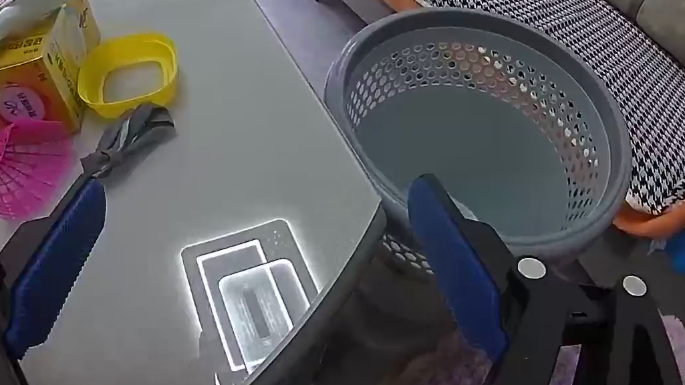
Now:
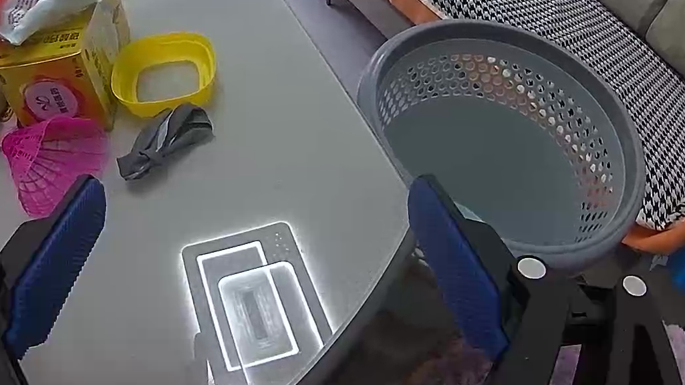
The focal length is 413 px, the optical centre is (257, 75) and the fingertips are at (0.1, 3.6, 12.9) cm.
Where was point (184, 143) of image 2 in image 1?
[145, 142]
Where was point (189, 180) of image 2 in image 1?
[151, 178]
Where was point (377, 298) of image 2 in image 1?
[344, 286]
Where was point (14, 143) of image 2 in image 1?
out of view
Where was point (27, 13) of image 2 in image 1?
out of view
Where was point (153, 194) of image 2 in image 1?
[115, 193]
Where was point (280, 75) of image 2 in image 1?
[244, 71]
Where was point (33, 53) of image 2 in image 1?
out of view
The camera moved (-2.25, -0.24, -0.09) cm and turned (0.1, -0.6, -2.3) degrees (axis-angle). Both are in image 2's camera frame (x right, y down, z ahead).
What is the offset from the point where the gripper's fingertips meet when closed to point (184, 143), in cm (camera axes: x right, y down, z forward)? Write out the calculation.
In image 1: (145, 142)
Lens distortion: too large to triangulate
Estimated depth: about 24.9 cm
Right of the camera = (x - centre x) * depth / focal length = (184 - 257) * 24.9 / 413 = -4.4 cm
Down from the camera = (y - centre y) * depth / focal length = (143 - 75) * 24.9 / 413 = 4.1 cm
Offset = (right, down, depth) - fingertips = (-4.4, 4.1, 24.9) - (0.1, 3.6, 12.9) = (-4.5, 0.5, 12.0) cm
Would the fingertips close on that exact spot? no
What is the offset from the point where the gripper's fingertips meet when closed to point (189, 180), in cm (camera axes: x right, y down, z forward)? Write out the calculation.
In image 1: (151, 178)
Lens distortion: too large to triangulate
Estimated depth: about 23.2 cm
Right of the camera: about -3.9 cm
Down from the camera: about 6.1 cm
Offset = (right, down, depth) - fingertips = (-3.9, 6.1, 23.2) - (0.1, 3.6, 12.9) = (-4.0, 2.5, 10.3) cm
Would the fingertips close on that exact spot? no
